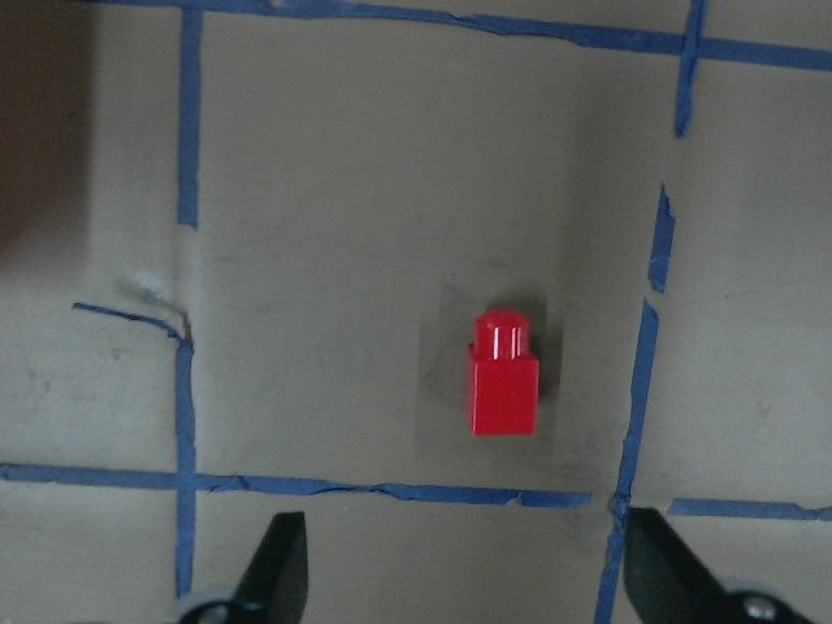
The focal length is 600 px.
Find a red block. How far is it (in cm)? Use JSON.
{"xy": [503, 367], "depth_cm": 28.5}
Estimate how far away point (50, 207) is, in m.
0.293
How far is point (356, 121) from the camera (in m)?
0.291
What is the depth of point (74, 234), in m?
0.296
